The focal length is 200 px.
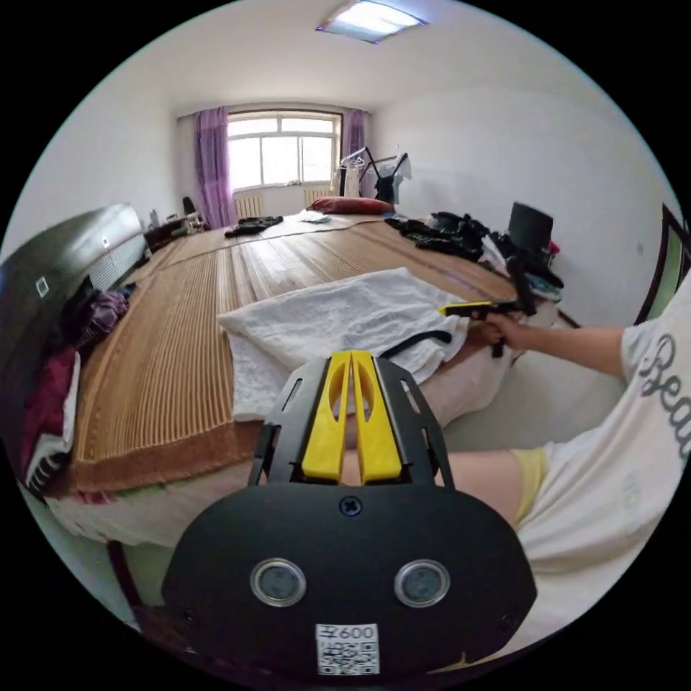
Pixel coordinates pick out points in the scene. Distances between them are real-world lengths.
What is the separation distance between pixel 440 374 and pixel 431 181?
4.99m

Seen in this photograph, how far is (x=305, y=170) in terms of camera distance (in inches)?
160.14

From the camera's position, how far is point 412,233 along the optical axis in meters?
1.24

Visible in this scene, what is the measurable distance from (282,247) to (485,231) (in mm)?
1351

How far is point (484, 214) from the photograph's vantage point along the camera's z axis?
2.87 metres

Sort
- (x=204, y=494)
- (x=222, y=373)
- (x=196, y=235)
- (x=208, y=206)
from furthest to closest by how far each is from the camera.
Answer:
(x=208, y=206)
(x=196, y=235)
(x=222, y=373)
(x=204, y=494)

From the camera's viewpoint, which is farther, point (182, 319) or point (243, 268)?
point (243, 268)

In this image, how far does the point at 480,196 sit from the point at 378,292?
4.21 m

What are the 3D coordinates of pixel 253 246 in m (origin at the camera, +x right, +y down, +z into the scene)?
(-0.627, -0.678, 1.120)

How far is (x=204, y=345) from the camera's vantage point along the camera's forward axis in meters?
0.47

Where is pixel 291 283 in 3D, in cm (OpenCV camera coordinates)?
(-22.6, -26.3, 74.3)

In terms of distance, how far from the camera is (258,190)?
12.648ft

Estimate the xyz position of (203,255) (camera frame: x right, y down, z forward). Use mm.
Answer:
(-971, -633, 1046)

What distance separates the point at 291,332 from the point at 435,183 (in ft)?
16.23

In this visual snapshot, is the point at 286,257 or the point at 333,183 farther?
the point at 333,183

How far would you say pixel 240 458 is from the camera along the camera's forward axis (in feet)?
0.94

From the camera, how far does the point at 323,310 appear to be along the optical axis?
0.56 m

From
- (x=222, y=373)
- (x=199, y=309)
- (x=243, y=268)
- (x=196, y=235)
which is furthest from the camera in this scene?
(x=196, y=235)

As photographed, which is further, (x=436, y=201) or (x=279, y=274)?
(x=436, y=201)

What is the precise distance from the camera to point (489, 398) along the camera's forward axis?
54.4 cm

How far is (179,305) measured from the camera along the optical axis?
0.62 meters

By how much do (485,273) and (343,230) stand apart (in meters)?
1.04

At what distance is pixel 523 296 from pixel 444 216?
128.8 centimetres
